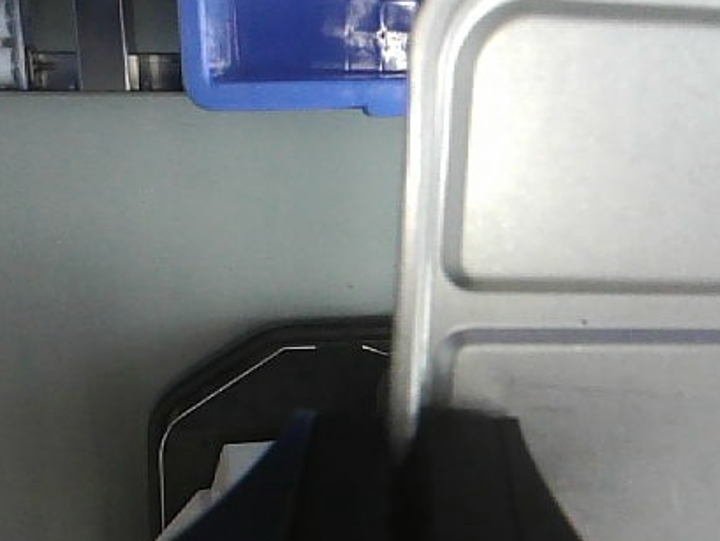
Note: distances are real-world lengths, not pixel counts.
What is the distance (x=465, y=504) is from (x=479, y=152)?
0.161 ft

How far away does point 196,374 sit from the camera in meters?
0.949

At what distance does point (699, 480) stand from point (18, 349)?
88.5cm

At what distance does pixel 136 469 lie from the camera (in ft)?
3.322

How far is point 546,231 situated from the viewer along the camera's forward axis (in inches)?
4.79

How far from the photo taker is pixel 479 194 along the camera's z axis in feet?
0.392

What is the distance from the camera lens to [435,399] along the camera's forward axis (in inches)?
4.88

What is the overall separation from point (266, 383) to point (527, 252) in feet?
2.751

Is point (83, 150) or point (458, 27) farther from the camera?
point (83, 150)

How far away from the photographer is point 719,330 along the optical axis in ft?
0.423

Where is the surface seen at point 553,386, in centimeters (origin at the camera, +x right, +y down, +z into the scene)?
(2.8, 1.7, 12.6)

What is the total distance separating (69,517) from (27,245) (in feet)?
1.009

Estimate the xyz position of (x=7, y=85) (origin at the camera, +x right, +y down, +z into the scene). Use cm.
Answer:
(-31.1, -16.4, 78.7)

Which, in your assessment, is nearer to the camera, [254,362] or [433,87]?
[433,87]

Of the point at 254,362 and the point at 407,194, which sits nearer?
the point at 407,194

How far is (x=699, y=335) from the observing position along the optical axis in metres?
0.129

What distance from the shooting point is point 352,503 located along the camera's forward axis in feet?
0.310

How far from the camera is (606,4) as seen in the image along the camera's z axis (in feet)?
0.379

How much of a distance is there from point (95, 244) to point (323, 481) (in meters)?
0.860

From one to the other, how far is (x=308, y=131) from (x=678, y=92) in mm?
806

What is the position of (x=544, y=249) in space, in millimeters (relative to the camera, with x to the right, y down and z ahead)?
(26, -3, 122)
